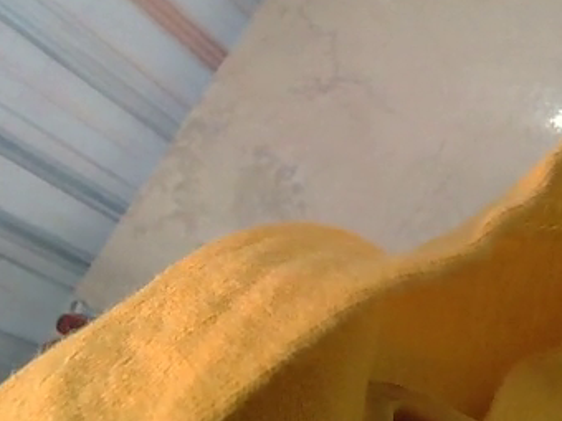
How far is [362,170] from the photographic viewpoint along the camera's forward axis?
1.718ft

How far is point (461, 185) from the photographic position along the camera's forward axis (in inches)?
17.74

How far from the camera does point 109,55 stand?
760mm

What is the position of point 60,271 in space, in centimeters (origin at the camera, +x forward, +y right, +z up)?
(78.5, -25.1, -7.0)

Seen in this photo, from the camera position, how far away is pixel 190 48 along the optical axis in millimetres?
813

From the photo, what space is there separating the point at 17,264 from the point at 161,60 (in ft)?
0.931

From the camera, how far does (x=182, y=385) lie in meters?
0.063

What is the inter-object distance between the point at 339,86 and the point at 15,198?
0.381m

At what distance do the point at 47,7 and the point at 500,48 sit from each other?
0.479m

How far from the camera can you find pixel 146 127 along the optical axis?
2.640 feet

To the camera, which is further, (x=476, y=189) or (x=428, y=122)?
(x=428, y=122)

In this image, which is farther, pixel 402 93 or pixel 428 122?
pixel 402 93

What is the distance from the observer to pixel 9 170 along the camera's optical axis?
2.387 feet

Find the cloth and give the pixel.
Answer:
[328,306]

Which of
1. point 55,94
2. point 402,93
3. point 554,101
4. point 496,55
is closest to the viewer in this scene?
point 554,101

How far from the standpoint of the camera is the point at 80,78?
74.7 cm

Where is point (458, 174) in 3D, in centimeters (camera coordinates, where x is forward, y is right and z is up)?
(45.7, 12.8, 2.6)

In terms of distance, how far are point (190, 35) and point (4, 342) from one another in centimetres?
41.4
